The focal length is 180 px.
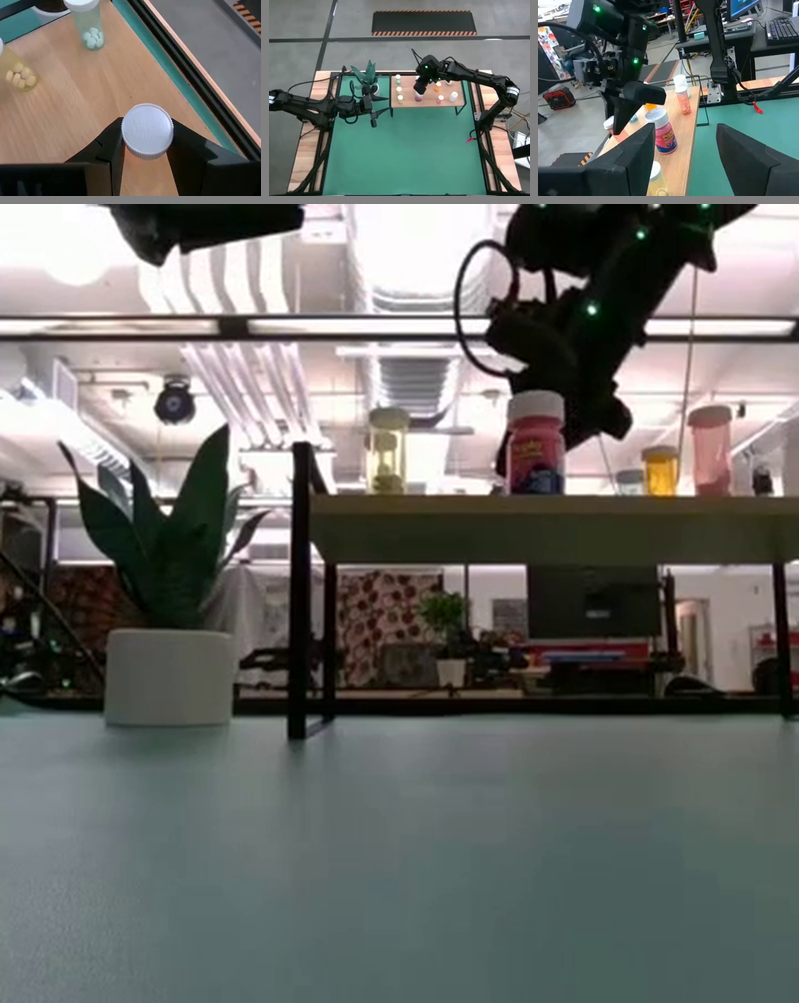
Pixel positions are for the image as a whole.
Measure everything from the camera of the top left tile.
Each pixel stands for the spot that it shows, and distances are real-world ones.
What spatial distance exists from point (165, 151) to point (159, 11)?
1557 millimetres

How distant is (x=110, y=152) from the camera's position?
2.59 inches

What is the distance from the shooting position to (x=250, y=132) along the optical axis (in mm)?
296

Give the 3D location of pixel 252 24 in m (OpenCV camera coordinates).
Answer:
(0.983, -0.589, 1.408)

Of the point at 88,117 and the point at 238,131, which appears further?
the point at 238,131

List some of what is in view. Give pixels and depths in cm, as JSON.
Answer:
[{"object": "large magenta bottle", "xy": [147, 131], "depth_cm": 7.8}]

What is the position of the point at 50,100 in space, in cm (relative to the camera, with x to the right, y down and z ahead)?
(-7.4, 0.2, 16.4)

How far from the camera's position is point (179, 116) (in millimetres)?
162

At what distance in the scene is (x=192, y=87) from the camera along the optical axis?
12.50 inches

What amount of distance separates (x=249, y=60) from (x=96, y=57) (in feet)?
4.833

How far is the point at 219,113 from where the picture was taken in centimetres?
29.8

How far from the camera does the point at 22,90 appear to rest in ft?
0.545

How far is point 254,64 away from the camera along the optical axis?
1294mm

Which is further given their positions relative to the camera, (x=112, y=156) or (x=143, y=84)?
(x=143, y=84)

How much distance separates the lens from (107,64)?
17.7 cm

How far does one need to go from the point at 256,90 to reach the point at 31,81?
1.450 meters

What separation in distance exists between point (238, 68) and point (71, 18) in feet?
4.556

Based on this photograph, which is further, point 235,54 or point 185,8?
point 185,8
